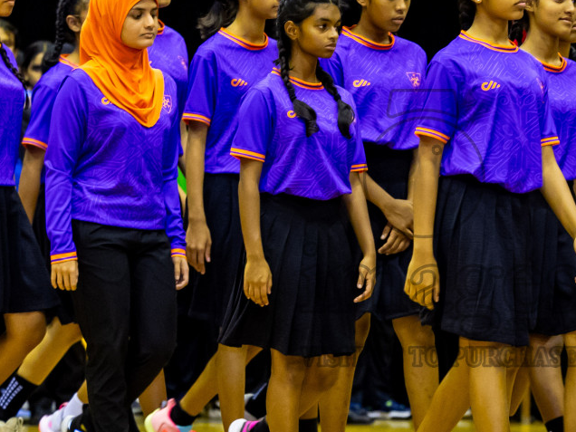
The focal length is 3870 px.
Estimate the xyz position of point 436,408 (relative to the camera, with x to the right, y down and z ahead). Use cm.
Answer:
(46, 59, 1185)

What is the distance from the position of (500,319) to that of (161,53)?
4.17 metres

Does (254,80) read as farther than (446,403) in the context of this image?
Yes

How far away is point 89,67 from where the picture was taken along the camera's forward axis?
523 inches

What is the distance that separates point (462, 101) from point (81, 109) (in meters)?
1.92

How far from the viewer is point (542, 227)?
465 inches

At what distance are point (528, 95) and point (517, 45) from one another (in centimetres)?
80

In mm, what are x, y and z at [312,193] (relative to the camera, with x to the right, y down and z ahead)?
(78, -74, 12616)

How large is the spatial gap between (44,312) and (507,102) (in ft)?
10.9

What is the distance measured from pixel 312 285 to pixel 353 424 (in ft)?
30.6

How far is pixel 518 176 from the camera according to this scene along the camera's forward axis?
37.8ft

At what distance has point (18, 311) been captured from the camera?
14024mm

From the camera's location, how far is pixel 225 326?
1324cm

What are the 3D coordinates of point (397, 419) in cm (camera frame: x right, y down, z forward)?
(63, 118, 2247)

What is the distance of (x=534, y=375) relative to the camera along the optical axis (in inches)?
535

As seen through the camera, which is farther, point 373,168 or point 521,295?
point 373,168

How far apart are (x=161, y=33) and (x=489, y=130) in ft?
14.1

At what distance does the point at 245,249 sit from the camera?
1280cm

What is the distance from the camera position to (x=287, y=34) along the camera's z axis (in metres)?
12.8

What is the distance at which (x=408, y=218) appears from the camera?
44.7 feet

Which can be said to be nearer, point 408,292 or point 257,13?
point 408,292
